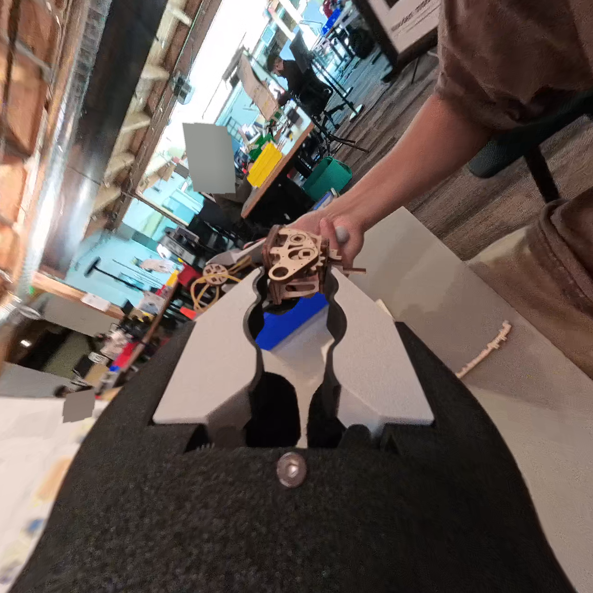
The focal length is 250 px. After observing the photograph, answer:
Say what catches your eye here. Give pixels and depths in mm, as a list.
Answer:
- wooden model block (293, 264): 129 mm
- round wooden wheel (215, 271): 223 mm
- grey desk (433, 276): 414 mm

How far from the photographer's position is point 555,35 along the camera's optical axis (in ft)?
0.733

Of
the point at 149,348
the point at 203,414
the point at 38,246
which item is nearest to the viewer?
the point at 203,414

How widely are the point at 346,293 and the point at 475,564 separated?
84 millimetres

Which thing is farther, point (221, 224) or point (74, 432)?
point (221, 224)

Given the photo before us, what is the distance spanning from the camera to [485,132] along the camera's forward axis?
0.337 meters

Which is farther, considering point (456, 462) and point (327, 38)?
point (327, 38)

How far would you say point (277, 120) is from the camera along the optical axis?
269.2 centimetres

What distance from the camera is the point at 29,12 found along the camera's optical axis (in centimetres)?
260.1

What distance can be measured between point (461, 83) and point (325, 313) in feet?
1.447

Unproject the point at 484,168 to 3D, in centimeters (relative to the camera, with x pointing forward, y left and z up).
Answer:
(38.1, -28.8, 19.6)

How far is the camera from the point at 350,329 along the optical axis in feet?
0.298

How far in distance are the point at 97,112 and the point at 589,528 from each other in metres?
5.059

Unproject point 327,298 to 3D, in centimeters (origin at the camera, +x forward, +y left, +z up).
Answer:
(13.0, -1.6, -0.1)

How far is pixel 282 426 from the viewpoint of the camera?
423 millimetres

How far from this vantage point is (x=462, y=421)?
0.205 feet

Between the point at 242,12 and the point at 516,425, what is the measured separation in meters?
7.302

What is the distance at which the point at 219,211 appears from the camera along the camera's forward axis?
2249 mm
